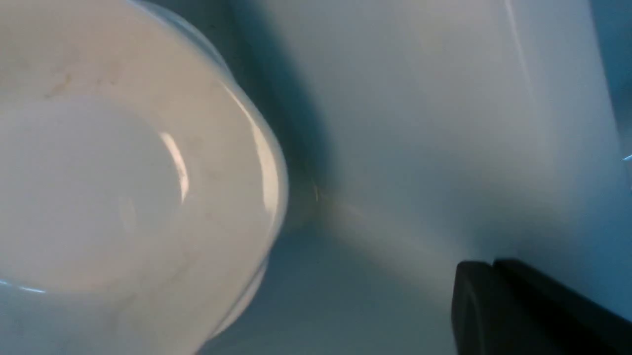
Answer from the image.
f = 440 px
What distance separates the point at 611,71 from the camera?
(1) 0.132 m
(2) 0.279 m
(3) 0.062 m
(2) 0.279 m
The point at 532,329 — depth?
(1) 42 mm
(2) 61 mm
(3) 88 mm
(3) 88 mm
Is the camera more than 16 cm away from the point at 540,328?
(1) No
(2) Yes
(1) No
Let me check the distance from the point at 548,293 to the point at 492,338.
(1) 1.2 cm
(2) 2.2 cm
(2) 2.2 cm
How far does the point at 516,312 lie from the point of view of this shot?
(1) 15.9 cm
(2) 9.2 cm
(2) 9.2 cm
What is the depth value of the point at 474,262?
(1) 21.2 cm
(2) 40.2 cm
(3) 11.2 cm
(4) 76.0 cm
(3) 11.2 cm
